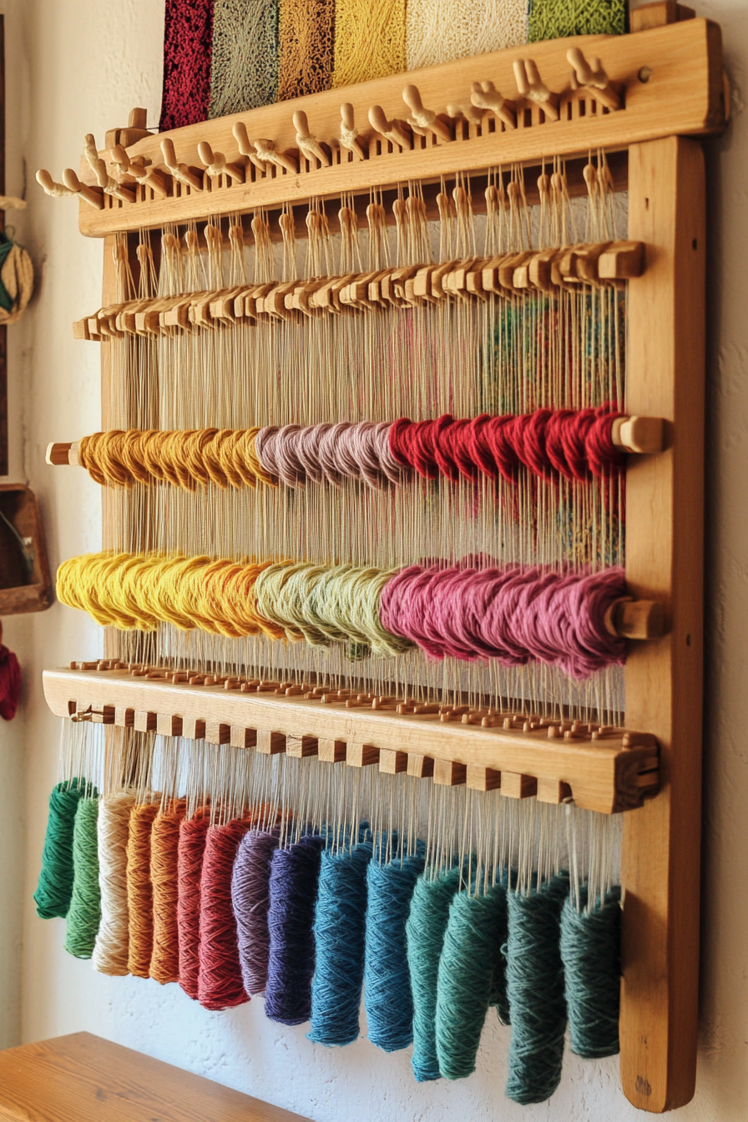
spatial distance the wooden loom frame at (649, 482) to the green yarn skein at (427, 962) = 0.46 metres
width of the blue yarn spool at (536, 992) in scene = 0.05 metres
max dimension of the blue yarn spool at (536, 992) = 0.18 metres
